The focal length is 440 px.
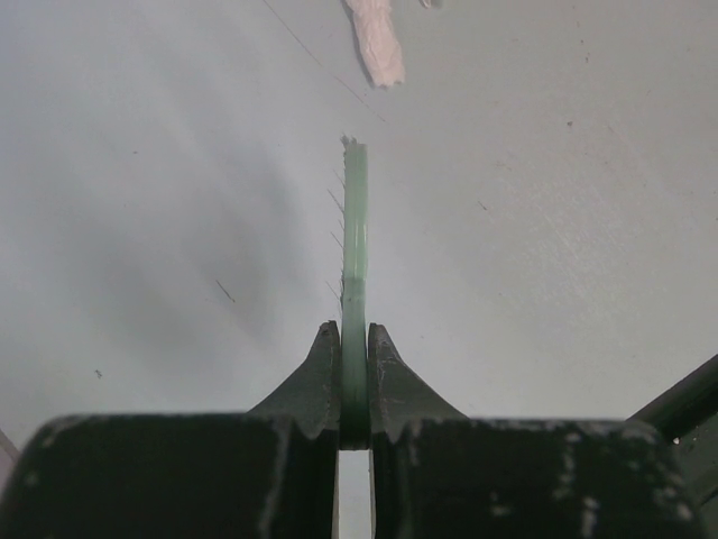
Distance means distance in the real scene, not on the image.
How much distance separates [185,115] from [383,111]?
0.173 m

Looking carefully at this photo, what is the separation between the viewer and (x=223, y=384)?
0.395m

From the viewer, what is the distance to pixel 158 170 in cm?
38.4

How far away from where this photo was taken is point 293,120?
0.382 m

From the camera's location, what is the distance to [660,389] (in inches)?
15.67

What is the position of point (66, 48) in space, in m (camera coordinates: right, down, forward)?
(-0.257, -0.195, 0.377)

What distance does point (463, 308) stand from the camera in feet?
1.286

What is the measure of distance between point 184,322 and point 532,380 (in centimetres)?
31.8

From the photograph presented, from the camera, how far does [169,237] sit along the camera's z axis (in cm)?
38.8

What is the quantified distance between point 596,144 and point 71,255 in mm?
477

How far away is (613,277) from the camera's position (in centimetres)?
39.1

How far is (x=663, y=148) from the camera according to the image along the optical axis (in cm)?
38.4

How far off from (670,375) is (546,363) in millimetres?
115

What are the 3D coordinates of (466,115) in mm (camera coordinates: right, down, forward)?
(90, -138, 382)

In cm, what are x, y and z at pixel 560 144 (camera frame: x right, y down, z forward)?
(17.4, -11.3, 38.3)

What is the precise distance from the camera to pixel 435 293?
391mm

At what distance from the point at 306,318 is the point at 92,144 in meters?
0.243

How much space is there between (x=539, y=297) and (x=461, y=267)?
0.075m
